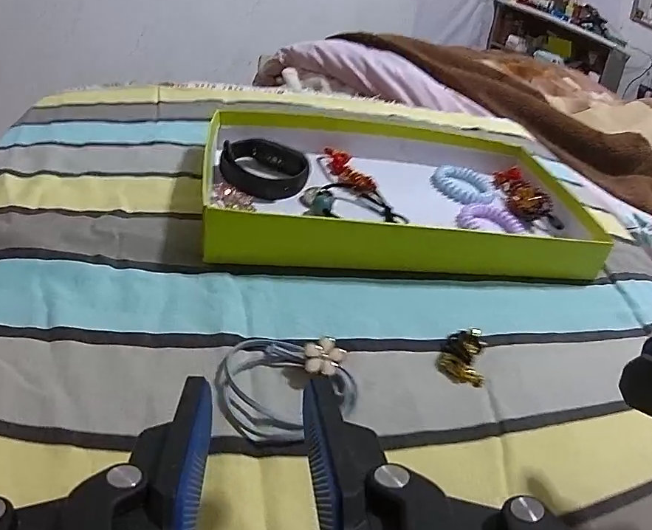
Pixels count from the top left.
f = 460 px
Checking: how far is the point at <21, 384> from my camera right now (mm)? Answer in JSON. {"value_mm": 152}
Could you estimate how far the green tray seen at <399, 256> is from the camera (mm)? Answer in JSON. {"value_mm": 247}
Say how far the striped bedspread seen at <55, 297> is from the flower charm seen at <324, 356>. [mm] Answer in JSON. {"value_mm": 132}
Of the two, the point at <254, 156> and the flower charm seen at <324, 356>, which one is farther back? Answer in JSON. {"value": "point at <254, 156>"}
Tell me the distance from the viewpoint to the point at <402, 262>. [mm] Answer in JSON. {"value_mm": 250}
